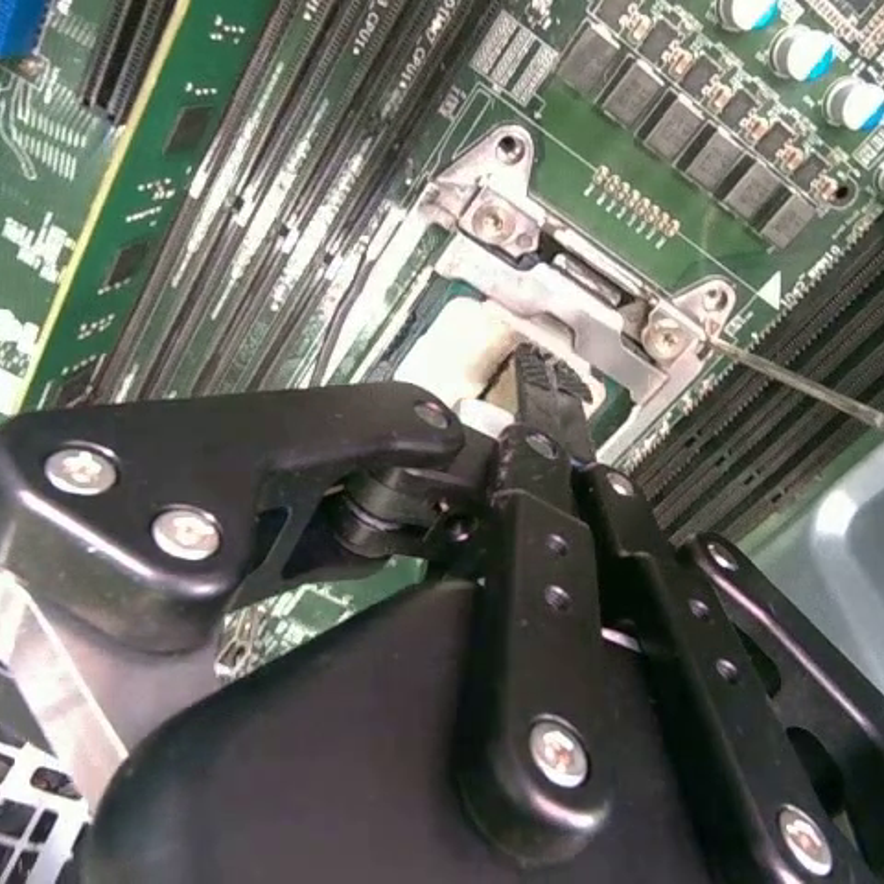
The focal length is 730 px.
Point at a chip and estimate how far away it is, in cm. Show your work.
Location: (639, 87)
Endpoints: (614, 119), (651, 70)
Size in pixels = sqrt((651 - 614)^2 + (119 - 70)^2) = 61 px
True size: about 1.1 cm
Depth = focal length * true size / size in pixels = 730 * 1.1 / 61 = 13.2 cm
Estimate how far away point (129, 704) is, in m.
0.062
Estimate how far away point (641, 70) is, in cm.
13.3
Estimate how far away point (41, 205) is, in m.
0.151
